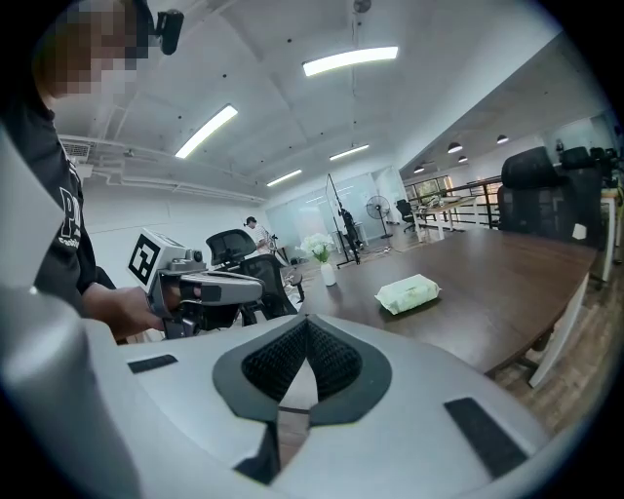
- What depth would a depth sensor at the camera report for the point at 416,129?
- ~9 ft
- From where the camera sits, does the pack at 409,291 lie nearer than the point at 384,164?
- yes
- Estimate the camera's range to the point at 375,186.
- ~16 ft
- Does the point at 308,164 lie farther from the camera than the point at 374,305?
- yes
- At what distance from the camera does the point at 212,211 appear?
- ~11 ft
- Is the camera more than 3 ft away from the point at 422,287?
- no
